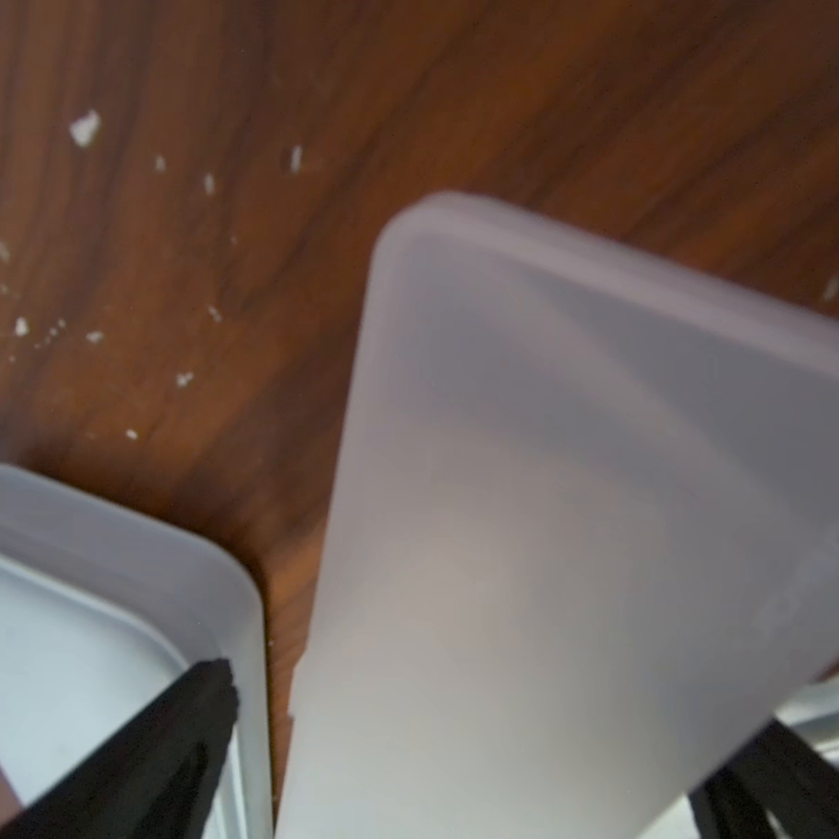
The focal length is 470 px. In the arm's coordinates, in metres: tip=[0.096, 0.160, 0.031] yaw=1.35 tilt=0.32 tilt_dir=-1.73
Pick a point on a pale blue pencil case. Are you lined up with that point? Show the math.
Pale blue pencil case: pixel (66, 637)
Spot straight below the gripper: (455, 603)
Error right in the image: about -0.083 m
Error up in the image: about -0.002 m
Image right, in the arm's axes = (cos(yaw), sin(yaw)) = (cos(1.35), sin(1.35)) = (0.219, 0.976)
Image up, in the arm's axes = (-sin(yaw), cos(yaw)) = (-0.976, 0.219)
Move = error right * image right + error up * image up = -0.083 * (0.219, 0.976) + (-0.002) * (-0.976, 0.219) = (-0.016, -0.081) m
New position = tip + move = (0.096, 0.160) + (-0.016, -0.081) = (0.080, 0.079) m
Length of the move = sqrt((-0.016)^2 + (-0.081)^2) = 0.083 m
Lined up (within 0.02 m)? 0.083 >= 0.02, so no
